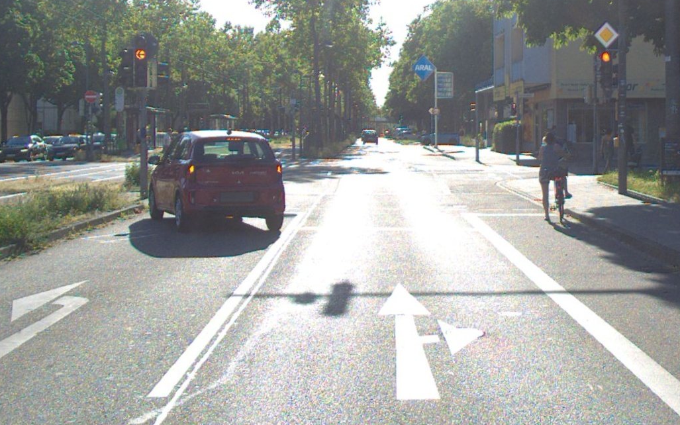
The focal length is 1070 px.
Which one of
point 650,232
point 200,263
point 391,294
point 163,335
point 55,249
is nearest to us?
point 163,335

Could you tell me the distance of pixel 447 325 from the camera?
28.7ft

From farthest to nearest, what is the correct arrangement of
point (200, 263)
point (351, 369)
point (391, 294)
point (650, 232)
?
point (650, 232) > point (200, 263) > point (391, 294) > point (351, 369)

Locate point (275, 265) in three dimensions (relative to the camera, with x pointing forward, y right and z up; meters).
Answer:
(12.55, -0.72, -0.57)

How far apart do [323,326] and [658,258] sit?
20.6 ft

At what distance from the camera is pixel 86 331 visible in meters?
8.52

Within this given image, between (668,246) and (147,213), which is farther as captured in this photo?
(147,213)

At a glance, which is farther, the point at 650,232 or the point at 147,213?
the point at 147,213

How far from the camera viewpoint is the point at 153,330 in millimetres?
8660

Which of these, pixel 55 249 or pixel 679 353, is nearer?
pixel 679 353

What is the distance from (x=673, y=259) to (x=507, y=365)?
6498 millimetres

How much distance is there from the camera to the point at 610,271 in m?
12.0

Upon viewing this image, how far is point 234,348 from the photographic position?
8123 mm

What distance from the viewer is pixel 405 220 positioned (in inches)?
726

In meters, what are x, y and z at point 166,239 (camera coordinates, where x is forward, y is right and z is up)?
(15.46, -2.41, -0.35)

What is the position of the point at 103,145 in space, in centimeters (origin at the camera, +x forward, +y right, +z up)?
(6038, -1283, 353)

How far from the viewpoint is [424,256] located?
44.3 ft

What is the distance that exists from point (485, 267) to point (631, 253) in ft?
8.09

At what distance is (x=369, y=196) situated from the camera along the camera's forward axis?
80.6 ft

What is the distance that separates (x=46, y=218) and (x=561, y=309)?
9.57m

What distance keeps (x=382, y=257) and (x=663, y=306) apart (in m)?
4.53

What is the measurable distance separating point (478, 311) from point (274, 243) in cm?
587

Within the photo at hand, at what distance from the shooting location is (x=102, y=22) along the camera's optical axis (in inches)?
2516
